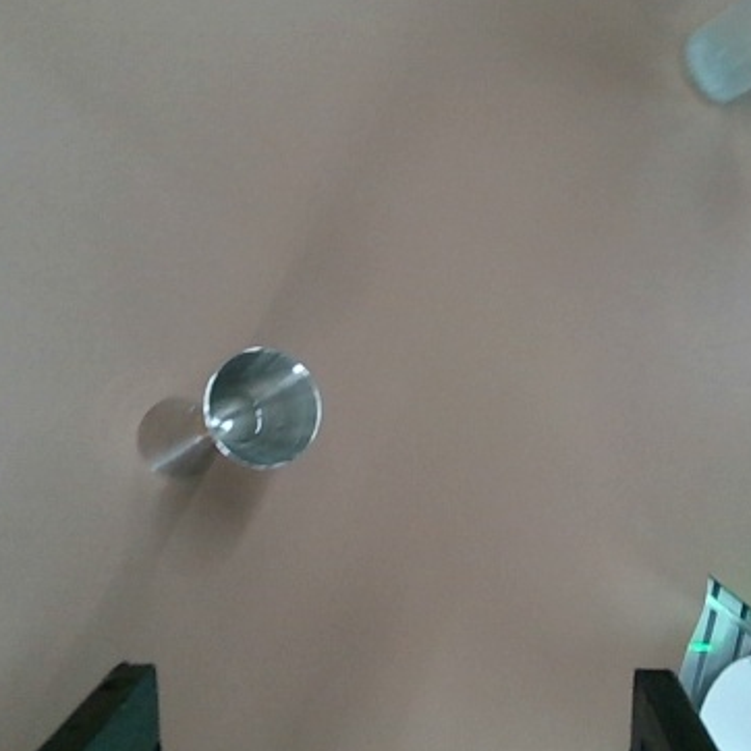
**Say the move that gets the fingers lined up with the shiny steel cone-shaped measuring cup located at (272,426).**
left 0.064 m, up 0.026 m

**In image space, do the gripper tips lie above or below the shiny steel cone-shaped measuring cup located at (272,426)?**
below

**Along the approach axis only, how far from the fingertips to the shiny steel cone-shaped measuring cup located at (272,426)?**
around 0.177 m

